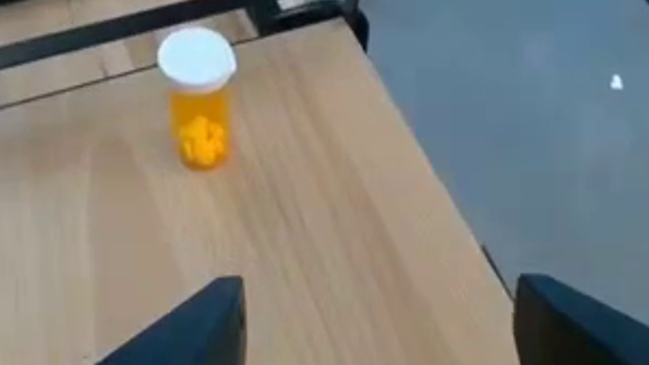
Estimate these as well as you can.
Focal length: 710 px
**Question:** Pick the nearer of point 25,18 and point 184,49. Answer in JSON.
**Answer:** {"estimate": "point 184,49"}

**Question:** Give me the direct distance from point 184,49 to point 599,64. Measure in centimetres. Answer in JSON.
**Answer:** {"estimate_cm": 164.4}

**Question:** If I'm looking through this camera, how far away is point 538,86, in centimetres? Answer in JSON.
**Answer:** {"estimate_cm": 165.2}

**Question:** How much distance separates the camera from point 97,75, in centimetres? Answer in JSON.
**Answer:** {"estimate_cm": 31.6}

